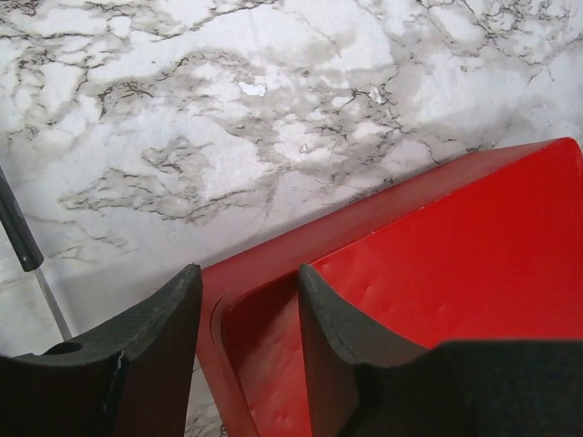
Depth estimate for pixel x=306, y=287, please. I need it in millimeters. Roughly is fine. Depth: 118 mm.
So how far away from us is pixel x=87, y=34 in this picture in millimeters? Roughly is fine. Depth: 173 mm.
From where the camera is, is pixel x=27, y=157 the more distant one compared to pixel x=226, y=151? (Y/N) N
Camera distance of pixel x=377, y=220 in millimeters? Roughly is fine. It's roughly 189 mm from the lens.
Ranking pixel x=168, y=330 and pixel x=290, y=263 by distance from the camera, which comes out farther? That's pixel x=290, y=263.
